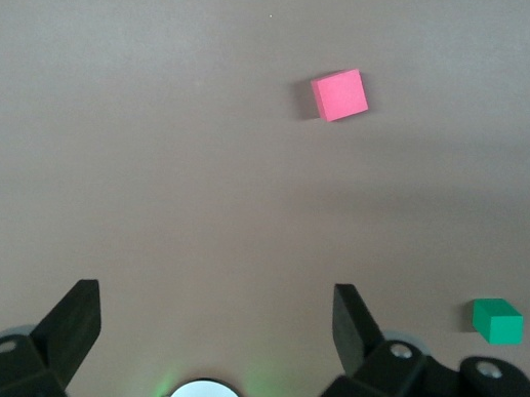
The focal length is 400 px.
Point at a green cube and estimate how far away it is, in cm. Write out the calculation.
Position in the image: (496, 322)
Endpoints: (497, 299), (497, 344)
Size in pixels = 344 - 299 = 45 px
Physical size ≈ 7.0 cm
Depth = focal length × physical size / size in pixels = 400 × 7.0 / 45 = 62.2 cm
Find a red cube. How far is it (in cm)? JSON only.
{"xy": [339, 95], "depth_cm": 55.1}
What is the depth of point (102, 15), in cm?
60.0
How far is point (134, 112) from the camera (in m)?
0.627
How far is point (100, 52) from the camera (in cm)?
61.1
